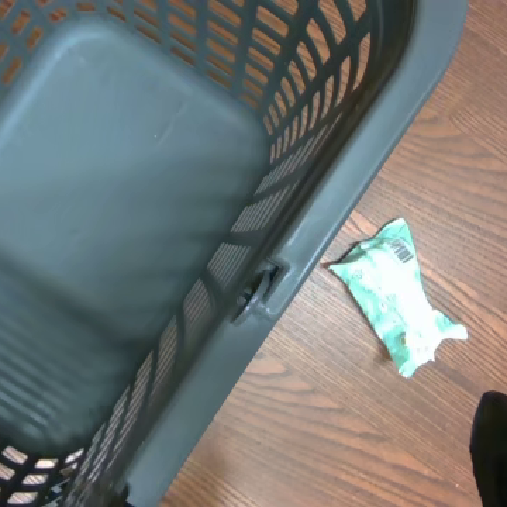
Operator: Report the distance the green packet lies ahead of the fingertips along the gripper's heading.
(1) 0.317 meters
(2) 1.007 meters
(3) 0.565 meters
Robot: 1
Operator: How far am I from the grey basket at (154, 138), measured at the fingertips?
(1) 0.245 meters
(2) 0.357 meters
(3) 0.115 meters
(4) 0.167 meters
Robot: 2
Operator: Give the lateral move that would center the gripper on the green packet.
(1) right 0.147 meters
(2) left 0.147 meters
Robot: 1
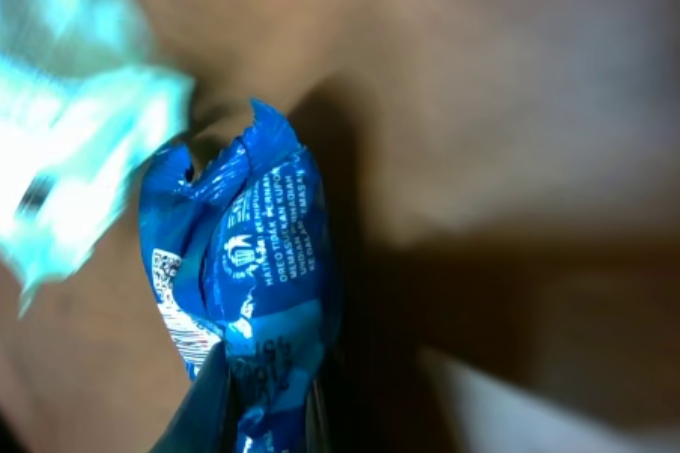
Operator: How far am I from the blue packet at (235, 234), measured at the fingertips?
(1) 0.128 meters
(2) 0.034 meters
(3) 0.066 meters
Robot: 2
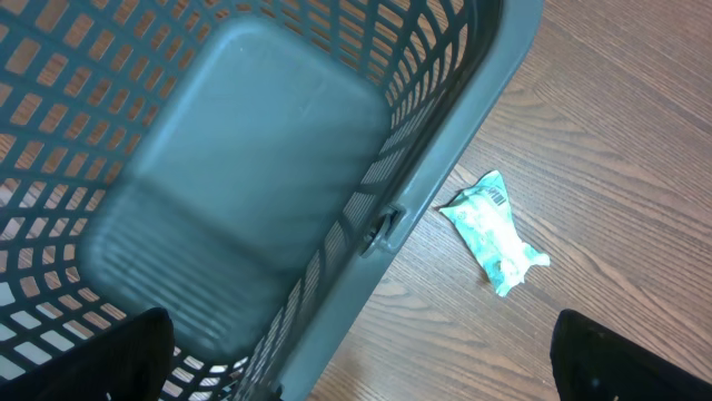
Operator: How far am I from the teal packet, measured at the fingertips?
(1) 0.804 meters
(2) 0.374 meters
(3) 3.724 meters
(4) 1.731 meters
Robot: 2
